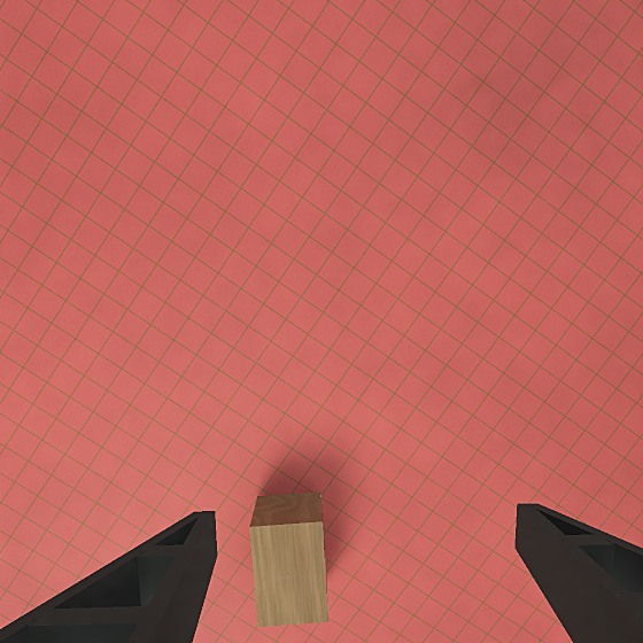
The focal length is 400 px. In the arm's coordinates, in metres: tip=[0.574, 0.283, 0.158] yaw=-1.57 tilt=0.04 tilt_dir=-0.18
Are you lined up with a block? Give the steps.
Block: at (289, 559)
Where the gripper would land: (338, 399)
Error right in the picture: about -0.021 m
Error up in the picture: about -0.058 m
Picture right, in the arm's axes = (cos(yaw), sin(yaw)) = (cos(-1.57), sin(-1.57)) = (0.001, -1.000)
Picture up, in the arm's axes = (-sin(yaw), cos(yaw)) = (1.000, 0.001)
Move = error right * picture right + error up * picture up = -0.021 * (0.001, -1.000) + (-0.058) * (1.000, 0.001) = (-0.058, 0.021) m
New position = tip + move = (0.574, 0.283) + (-0.058, 0.021) = (0.516, 0.304) m
Length of the move = sqrt((-0.058)^2 + 0.021^2) = 0.062 m
Lined up (within 0.02 m)? 0.062 >= 0.02, so no
